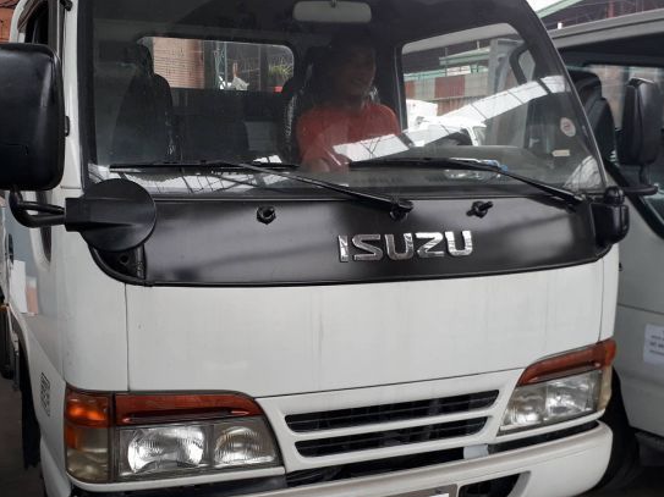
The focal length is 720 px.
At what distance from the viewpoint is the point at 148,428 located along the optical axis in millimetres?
1781

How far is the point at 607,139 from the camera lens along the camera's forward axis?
10.7 feet

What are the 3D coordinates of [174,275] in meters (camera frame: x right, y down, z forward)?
(-0.39, 0.07, 1.73)

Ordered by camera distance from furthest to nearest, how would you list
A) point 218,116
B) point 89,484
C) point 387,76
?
point 387,76
point 218,116
point 89,484

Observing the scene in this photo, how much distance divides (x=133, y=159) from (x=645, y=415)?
234 cm

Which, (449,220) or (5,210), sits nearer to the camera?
(449,220)

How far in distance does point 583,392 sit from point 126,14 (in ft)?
6.05

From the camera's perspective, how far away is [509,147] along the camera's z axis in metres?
2.43

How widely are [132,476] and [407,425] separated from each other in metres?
0.78

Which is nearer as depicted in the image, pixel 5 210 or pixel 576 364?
pixel 576 364

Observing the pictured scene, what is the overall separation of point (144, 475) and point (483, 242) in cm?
113

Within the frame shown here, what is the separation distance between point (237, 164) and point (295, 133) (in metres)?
0.27

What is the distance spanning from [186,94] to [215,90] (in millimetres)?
115

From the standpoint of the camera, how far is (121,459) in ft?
5.80

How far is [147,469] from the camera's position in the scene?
179cm

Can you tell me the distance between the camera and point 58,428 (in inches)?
75.2

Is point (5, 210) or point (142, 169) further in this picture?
point (5, 210)

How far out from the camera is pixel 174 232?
1.74 m

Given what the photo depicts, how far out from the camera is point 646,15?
128 inches

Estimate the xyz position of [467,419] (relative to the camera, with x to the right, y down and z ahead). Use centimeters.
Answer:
(40, 51, 216)

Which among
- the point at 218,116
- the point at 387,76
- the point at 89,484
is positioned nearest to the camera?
the point at 89,484

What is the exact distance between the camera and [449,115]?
2.47 meters

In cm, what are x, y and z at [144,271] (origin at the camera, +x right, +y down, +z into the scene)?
(-45, 6, 171)
